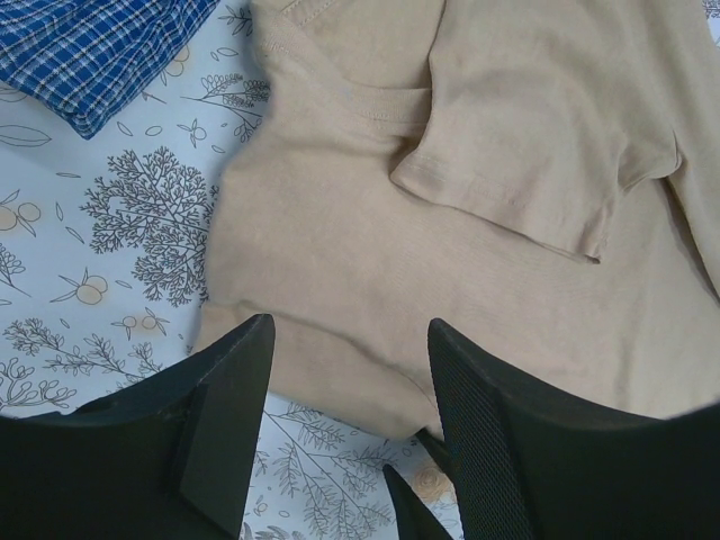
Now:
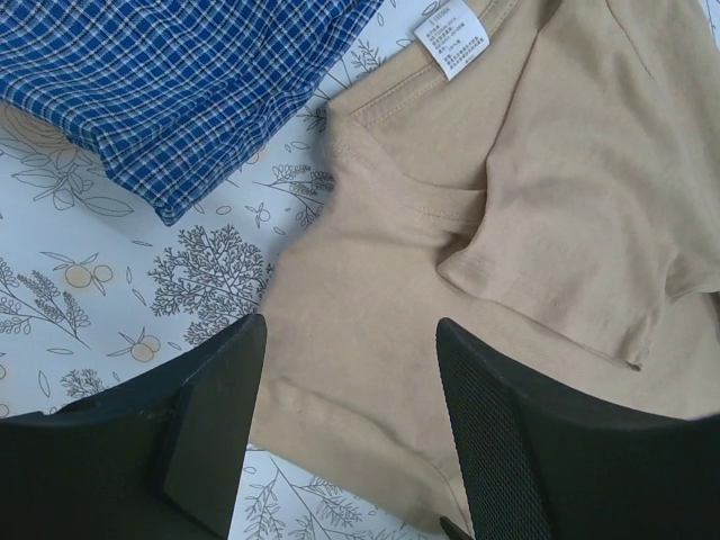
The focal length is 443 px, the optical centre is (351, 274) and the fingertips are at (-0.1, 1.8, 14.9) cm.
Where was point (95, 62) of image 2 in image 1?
out of view
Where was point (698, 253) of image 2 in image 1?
[646, 139]
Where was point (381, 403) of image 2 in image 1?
[350, 320]
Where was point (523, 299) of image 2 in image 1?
[481, 202]
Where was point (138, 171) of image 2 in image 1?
[37, 71]
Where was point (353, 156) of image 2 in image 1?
[286, 55]
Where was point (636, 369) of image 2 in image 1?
[596, 262]
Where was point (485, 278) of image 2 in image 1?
[440, 181]
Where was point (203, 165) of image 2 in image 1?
[114, 66]
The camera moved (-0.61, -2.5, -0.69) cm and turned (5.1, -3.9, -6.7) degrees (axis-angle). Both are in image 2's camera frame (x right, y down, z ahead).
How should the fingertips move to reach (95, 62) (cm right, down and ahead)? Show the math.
Same point in image 1: out of view, so can't triangulate
Estimated depth ≈ 16.4 cm
Right of the camera ≈ -9.6 cm
Down from the camera ≈ -8.0 cm
Offset = (right, down, depth) − fingertips = (-9.6, -8.0, 16.4) − (-0.1, 1.8, 14.9) = (-9.5, -9.8, 1.5) cm
Would the fingertips close on that exact spot? no
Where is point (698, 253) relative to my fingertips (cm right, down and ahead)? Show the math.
Same point in image 1: (646, 139)
Lens distortion: small
With the camera's turn undone = (646, 139) rotated by (-5.1, 3.9, 6.7) degrees = (697, 213)
Shift in y = 213 − 253 = -40 px
Pixels from centre = 213 − 274 = -61 px
Depth = (focal length × move down − pixels from centre × move ahead) / shift = (443 × (-2.5) − (-61) × (-0.69)) / (-40) = (-1107.5 − 42.09) / (-40) = -1149.59 / (-40) = 28.7 cm
Right of the camera ≈ 22.8 cm
Down from the camera ≈ -1.3 cm
Offset = (right, down, depth) − fingertips = (22.8, -1.3, 28.7) − (-0.1, 1.8, 14.9) = (22.9, -3.1, 13.8) cm
Would the fingertips close on that exact spot? no
